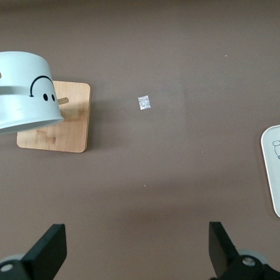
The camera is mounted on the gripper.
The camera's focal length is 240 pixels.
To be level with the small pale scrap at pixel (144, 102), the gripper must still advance 16 inches.
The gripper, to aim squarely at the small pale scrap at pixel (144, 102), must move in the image up.
